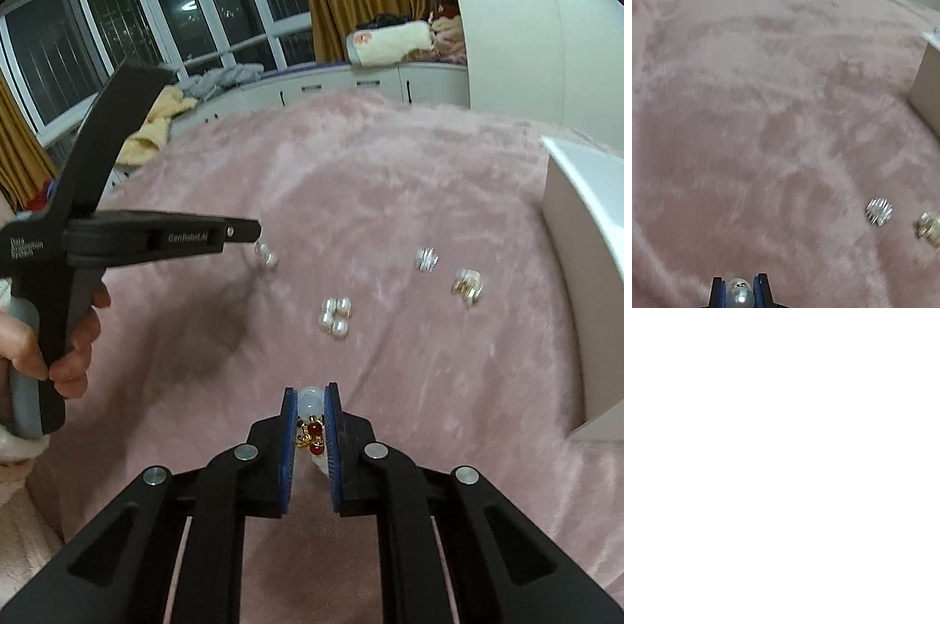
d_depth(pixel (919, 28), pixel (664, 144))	12.5 inches
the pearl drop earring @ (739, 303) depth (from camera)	4.2 inches
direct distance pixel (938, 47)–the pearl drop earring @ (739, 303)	12.6 inches
